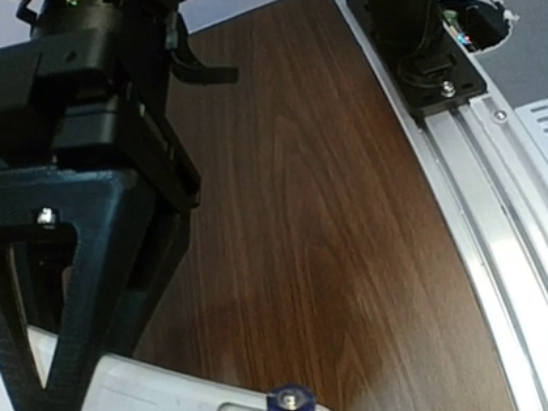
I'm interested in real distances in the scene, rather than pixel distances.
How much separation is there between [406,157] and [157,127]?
0.760 feet

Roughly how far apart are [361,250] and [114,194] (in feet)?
0.695

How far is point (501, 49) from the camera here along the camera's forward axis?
33.9cm

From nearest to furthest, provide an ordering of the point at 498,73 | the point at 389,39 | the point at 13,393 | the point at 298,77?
1. the point at 13,393
2. the point at 498,73
3. the point at 389,39
4. the point at 298,77

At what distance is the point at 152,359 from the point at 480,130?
295 millimetres

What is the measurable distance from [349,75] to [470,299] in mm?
224

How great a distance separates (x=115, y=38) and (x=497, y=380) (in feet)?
0.815

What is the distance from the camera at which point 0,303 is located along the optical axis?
4.19 inches

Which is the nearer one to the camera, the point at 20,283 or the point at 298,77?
the point at 20,283

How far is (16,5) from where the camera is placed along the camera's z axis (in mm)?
493

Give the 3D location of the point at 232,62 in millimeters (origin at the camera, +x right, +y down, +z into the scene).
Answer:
(-44, -149, 442)

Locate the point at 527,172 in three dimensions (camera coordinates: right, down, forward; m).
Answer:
(0.179, -0.024, 0.275)

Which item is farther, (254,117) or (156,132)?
(254,117)

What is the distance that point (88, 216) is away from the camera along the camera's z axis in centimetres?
10.2

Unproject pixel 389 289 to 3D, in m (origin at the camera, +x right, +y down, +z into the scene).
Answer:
(0.072, 0.053, 0.268)

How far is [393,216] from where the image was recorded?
0.964 feet

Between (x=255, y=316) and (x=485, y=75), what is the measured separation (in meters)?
0.267

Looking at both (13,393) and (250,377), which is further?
(250,377)

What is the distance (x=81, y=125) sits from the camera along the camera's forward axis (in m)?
0.098

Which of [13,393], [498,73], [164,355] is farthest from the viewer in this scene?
[498,73]

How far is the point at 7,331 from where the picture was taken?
0.105m

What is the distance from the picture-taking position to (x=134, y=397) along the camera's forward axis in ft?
0.350

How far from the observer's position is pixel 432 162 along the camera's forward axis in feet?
1.005
